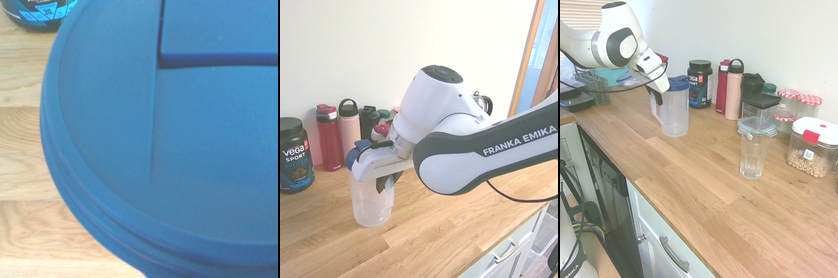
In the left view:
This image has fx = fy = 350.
shallower of the surface at [79, 266] and the surface at [5, 117]: surface at [79, 266]
sensor-to-surface at [22, 28] distance (cm): 41.0
farther from viewpoint the surface at [17, 129] vs the surface at [87, 264]: surface at [17, 129]
